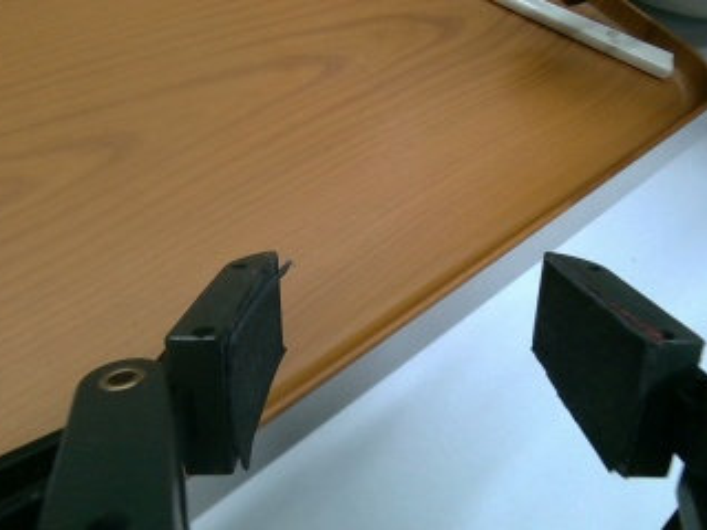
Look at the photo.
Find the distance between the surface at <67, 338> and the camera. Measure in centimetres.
14.8cm

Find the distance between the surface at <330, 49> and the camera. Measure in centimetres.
22.9cm

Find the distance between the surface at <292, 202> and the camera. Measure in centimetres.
18.3cm

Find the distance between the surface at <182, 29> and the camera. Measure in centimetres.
22.3cm

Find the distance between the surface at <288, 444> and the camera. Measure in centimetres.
14.2cm

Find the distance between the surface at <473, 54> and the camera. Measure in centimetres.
24.2cm

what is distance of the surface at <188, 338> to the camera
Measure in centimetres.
7.1cm

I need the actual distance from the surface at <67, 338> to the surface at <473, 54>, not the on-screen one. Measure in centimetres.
21.9cm

